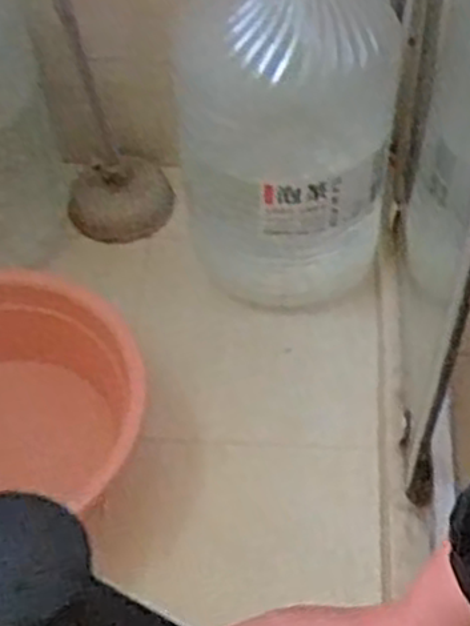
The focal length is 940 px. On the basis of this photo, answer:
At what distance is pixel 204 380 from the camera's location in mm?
1110

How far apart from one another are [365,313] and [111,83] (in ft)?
1.438

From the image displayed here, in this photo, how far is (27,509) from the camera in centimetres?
49.0

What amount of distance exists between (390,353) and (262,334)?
0.175 metres

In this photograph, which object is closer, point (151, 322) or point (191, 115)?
point (191, 115)

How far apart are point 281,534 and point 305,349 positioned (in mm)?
240

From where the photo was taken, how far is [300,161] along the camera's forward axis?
1072 millimetres

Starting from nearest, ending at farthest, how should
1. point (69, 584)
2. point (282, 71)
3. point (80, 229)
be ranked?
point (69, 584) → point (282, 71) → point (80, 229)

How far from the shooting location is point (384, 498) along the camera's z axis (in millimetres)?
989

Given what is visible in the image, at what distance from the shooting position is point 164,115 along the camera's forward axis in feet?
4.240

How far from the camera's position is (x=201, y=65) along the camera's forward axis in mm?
984

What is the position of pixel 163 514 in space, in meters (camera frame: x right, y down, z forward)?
(-0.076, 0.215, 1.012)

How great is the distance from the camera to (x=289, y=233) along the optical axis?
1029mm

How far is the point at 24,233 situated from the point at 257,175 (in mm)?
354

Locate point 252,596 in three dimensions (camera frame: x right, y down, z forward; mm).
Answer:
(18, 287, 956)

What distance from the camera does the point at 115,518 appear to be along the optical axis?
1000 mm

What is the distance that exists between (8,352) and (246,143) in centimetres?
35.9

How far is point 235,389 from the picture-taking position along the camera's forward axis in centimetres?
110.6

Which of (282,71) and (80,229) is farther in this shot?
(80,229)

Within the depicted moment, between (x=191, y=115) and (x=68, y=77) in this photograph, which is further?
(x=68, y=77)

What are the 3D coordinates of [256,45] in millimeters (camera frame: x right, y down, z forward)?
(21, -264, 919)

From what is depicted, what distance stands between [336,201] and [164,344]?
0.897 ft

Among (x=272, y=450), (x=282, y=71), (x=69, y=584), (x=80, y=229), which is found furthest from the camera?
(x=80, y=229)
